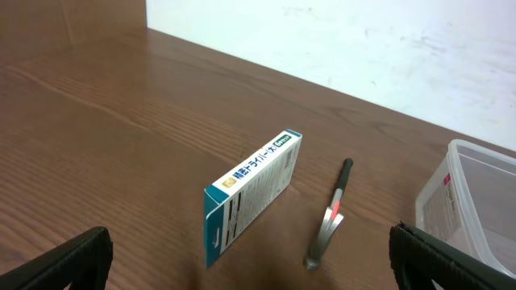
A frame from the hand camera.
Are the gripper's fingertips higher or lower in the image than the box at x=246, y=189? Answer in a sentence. The gripper's fingertips are lower in the image.
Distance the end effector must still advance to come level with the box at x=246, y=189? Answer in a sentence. The forward distance from the fingertips along the tool axis to the box at x=246, y=189 is 117 millimeters.
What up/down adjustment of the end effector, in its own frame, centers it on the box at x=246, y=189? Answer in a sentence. The gripper's vertical error to the box at x=246, y=189, expressed in its own frame, is 62 millimeters down.
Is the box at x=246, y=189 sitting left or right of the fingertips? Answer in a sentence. Compared with the jaws, the box at x=246, y=189 is off to the left.
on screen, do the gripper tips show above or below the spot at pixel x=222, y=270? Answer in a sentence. In the shot, the gripper tips are above the spot at pixel x=222, y=270.
